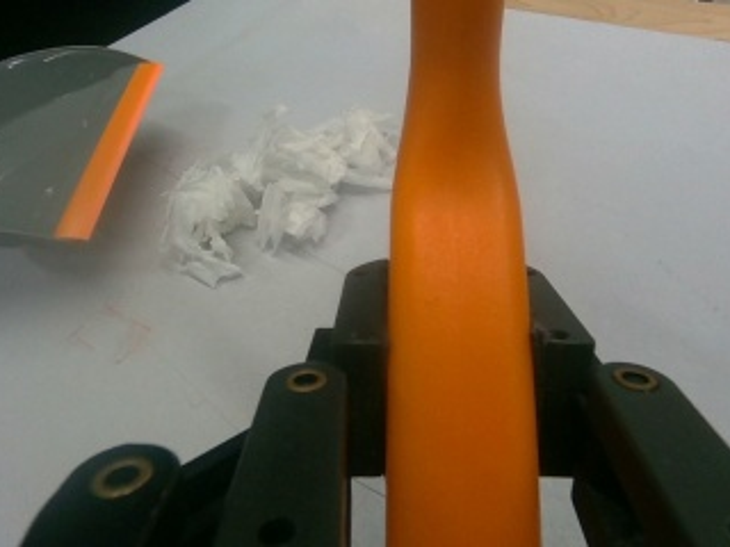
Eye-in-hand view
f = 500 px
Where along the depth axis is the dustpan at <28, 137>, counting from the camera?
Roughly 34.9 centimeters.
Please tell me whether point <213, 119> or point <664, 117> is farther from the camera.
I think point <213, 119>.
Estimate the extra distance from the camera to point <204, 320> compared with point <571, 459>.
19.2 centimeters behind.
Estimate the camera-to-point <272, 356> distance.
24.3 centimeters or so.
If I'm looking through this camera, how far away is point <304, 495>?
5.1 centimeters or so.
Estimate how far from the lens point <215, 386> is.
Roughly 24.0 centimeters from the viewpoint.
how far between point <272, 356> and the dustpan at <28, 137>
The distance is about 25.0 centimeters.
